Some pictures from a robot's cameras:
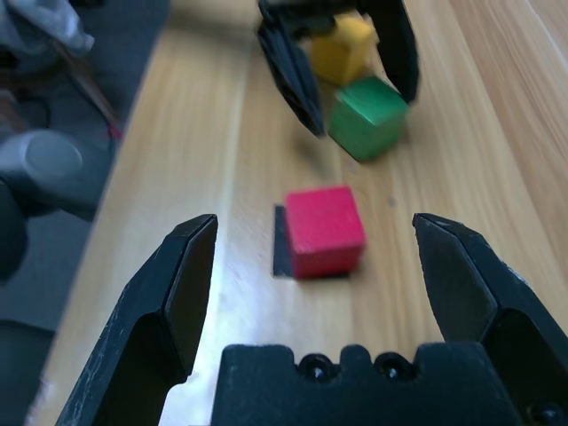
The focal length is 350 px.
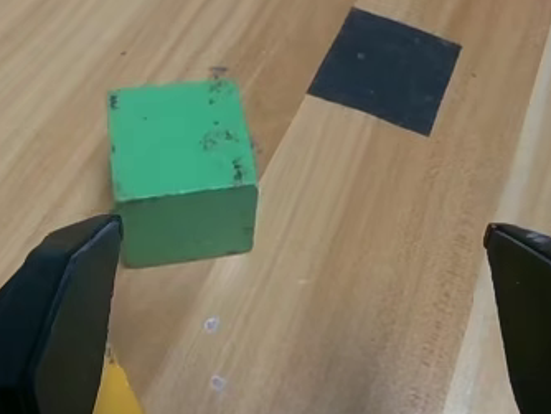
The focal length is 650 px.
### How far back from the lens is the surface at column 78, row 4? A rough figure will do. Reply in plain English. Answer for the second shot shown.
Close to 27 cm.

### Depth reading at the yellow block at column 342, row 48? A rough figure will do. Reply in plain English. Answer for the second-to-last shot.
The depth is 29 cm.

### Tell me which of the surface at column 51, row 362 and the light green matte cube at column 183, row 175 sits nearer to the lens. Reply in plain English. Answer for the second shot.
Looks like the surface at column 51, row 362.

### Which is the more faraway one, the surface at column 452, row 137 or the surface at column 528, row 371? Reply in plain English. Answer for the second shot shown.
The surface at column 452, row 137.

